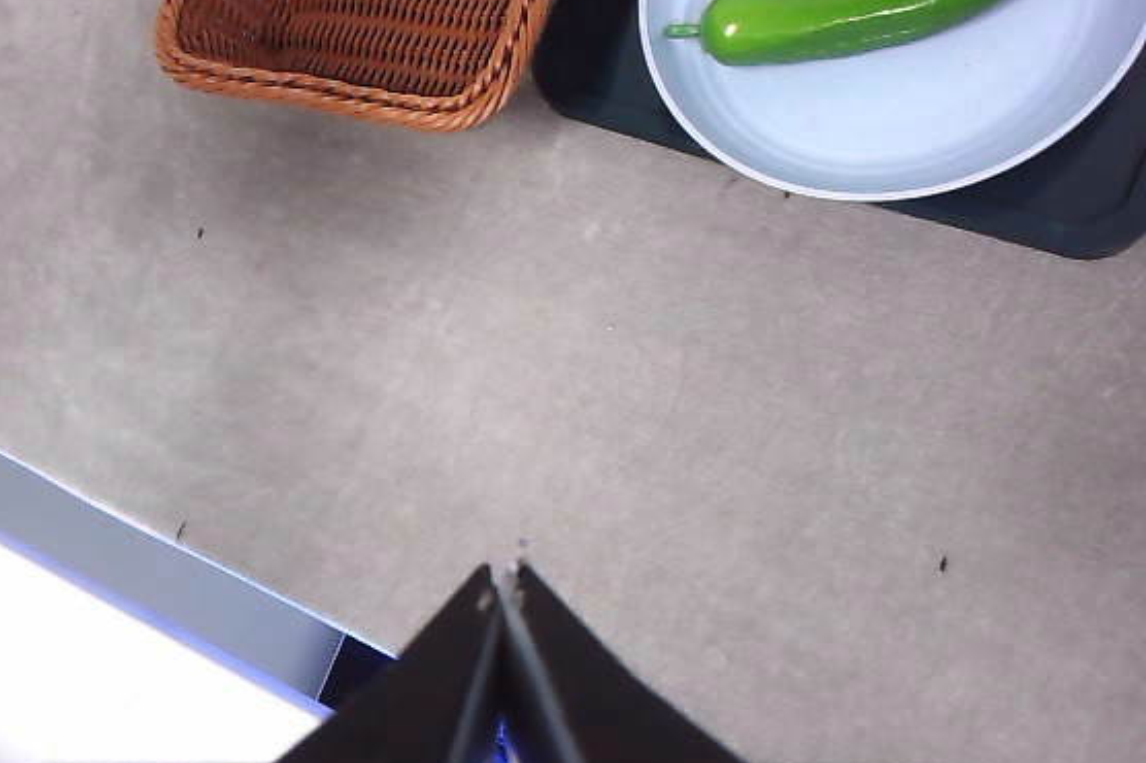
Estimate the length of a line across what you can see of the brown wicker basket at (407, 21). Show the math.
Real size ≈ 17.1 cm
Opposite edges: (157, 23), (543, 23)
Size in the image = 543 − 157 = 386 px
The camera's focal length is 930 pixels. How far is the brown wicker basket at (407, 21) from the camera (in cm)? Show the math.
Depth = focal length × real size ÷ size in the image = 930 × 17.1 ÷ 386 = 41.2 cm
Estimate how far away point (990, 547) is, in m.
0.352
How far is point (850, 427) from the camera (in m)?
0.376
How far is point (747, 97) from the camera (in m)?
0.404
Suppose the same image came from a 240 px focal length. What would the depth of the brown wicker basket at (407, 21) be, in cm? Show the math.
Depth = focal length × real size ÷ size in the image = 240 × 17.1 ÷ 386 = 10.6 cm
